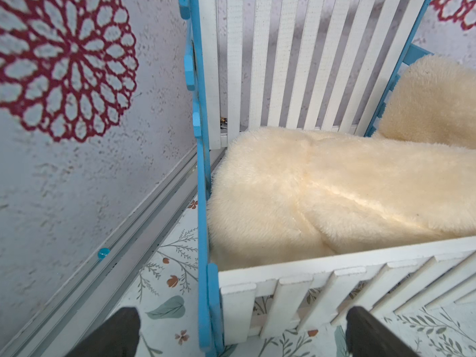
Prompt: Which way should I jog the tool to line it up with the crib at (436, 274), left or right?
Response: Right, I think.

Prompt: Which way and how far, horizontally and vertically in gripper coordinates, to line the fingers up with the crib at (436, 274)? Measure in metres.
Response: Shift 0.121 metres right and 0.021 metres down.

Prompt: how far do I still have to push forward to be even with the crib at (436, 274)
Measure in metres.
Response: Estimated 0.044 metres.

